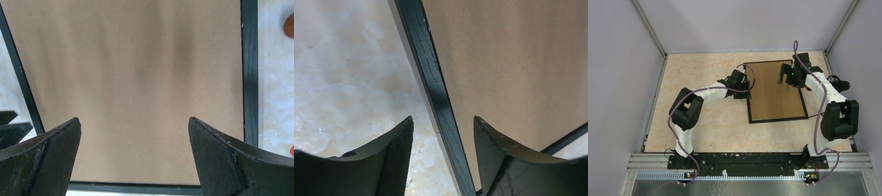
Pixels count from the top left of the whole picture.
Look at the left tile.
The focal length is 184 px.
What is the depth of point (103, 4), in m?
0.24
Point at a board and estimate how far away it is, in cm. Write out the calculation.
Location: (129, 68)
Edge pixels: (30, 88), (241, 88)
Apparent size = 241 − 30 = 211 px
Real size ≈ 32.0 cm
Distance from the camera = focal length × real size / apparent size = 184 × 32.0 / 211 = 27.9 cm
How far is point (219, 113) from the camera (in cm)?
24.5
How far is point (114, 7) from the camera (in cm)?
23.8
